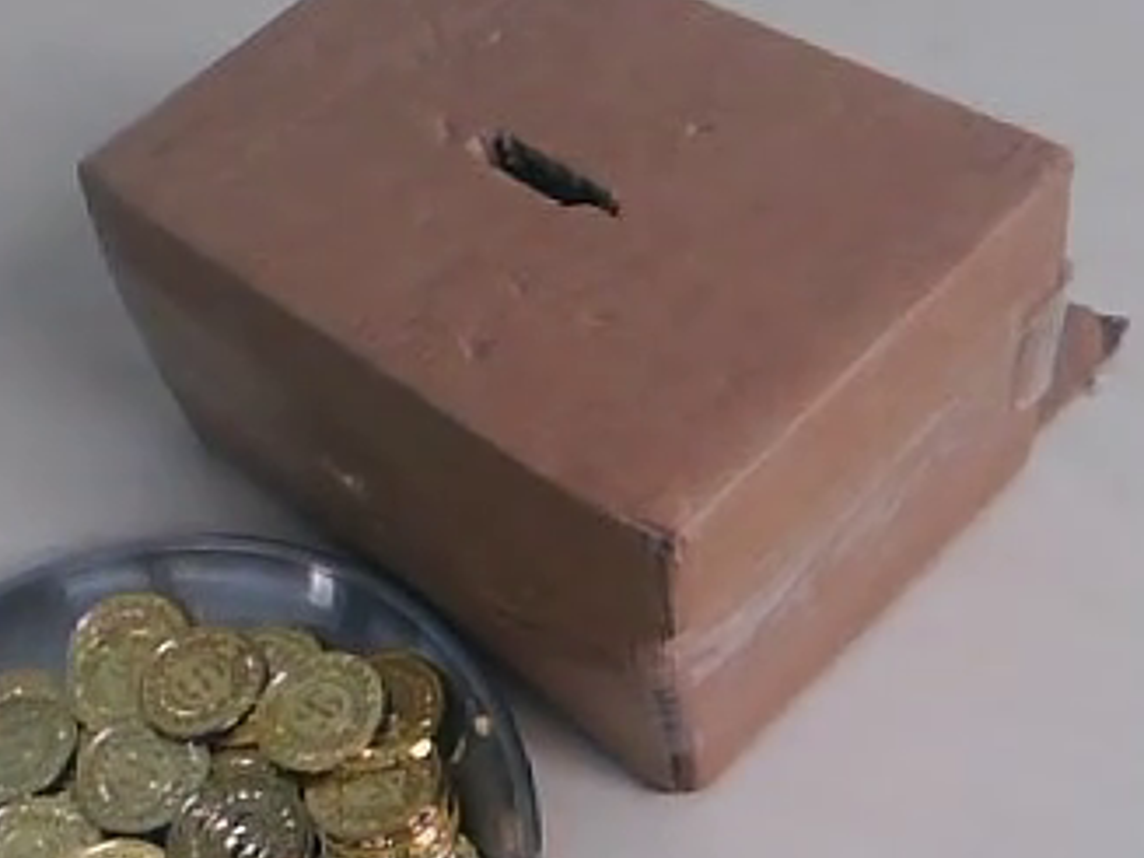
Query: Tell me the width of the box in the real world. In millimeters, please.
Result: About 213 millimetres
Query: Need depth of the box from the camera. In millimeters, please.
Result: About 358 millimetres
